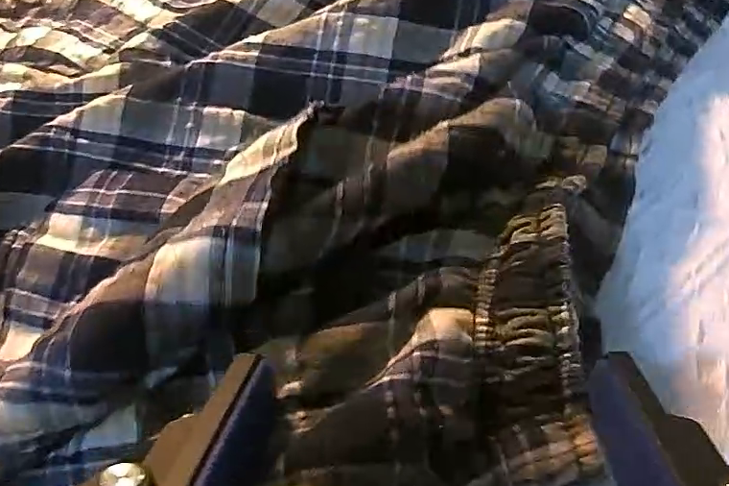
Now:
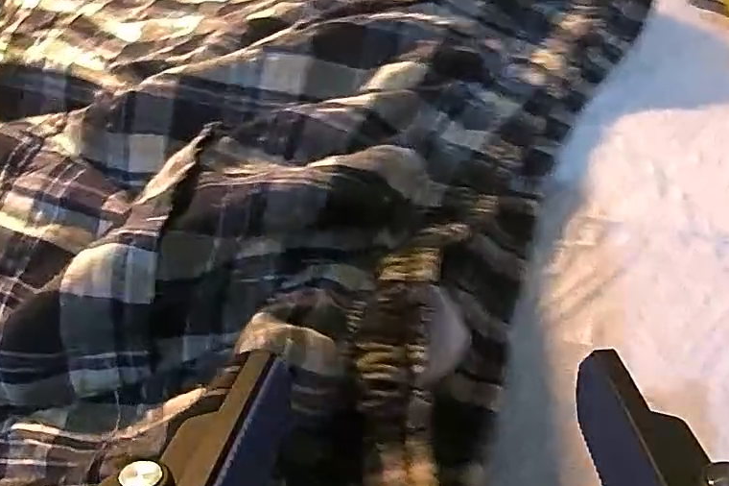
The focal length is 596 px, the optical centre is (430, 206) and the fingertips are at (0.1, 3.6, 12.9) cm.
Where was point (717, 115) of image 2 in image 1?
out of view
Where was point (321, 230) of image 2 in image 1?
[441, 195]
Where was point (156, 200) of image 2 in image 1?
[247, 183]
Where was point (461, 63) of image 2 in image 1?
[557, 19]
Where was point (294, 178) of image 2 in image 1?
[410, 146]
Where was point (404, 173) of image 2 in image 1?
[516, 124]
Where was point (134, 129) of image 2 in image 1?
[209, 102]
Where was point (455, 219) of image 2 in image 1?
[569, 171]
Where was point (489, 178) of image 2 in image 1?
[594, 127]
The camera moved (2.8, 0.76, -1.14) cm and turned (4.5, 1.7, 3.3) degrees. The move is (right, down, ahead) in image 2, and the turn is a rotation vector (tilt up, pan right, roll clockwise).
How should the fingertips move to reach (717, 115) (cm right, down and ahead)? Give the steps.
Same point in image 1: out of view, so can't triangulate
Depth by eye ≈ 25.1 cm
Right of the camera ≈ 13.3 cm
Down from the camera ≈ -4.2 cm
Offset = (right, down, depth) − fingertips = (13.3, -4.2, 25.1) − (0.1, 3.6, 12.9) = (13.2, -7.8, 12.2) cm
Between the fingers? no
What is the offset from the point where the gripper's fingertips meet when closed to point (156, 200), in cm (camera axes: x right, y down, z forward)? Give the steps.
Same point in image 1: (247, 183)
Lens distortion: too large to triangulate
Depth by eye ≈ 15.0 cm
Right of the camera ≈ -7.4 cm
Down from the camera ≈ -0.2 cm
Offset = (right, down, depth) − fingertips = (-7.4, -0.2, 15.0) − (0.1, 3.6, 12.9) = (-7.5, -3.8, 2.1) cm
Between the fingers? no
